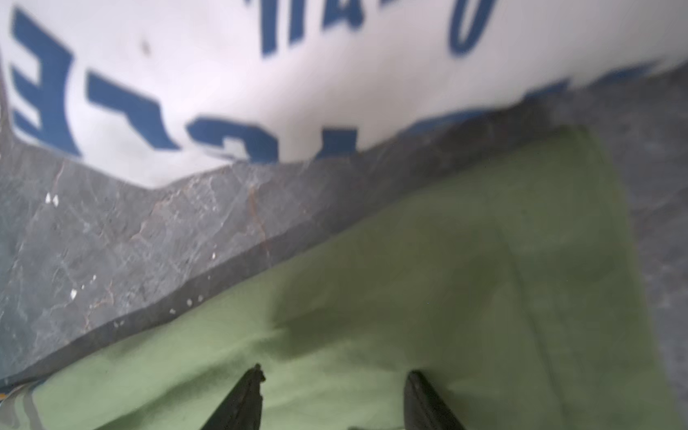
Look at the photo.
### Could you estimate how far the spot at (76, 221) is from the camera? Roughly is fine.
0.15 meters or so.

### Could you estimate how far the spot at (164, 78) is from the camera? Roughly is fine.
0.05 meters or so.

### Could you estimate how far the spot at (535, 116) is from the camera? Roughly is fine.
0.08 meters or so.

### Could you estimate how far the spot at (205, 354) is from the camera? Roughly is fine.
0.11 meters or so.

### Could you estimate how far the spot at (121, 268) is from the camera? Roughly is fine.
0.14 meters or so.

